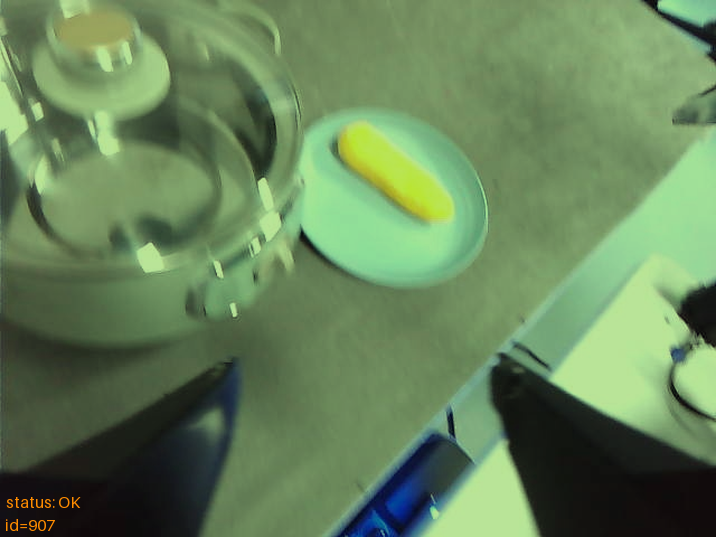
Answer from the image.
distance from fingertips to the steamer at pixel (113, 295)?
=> 21.3 cm
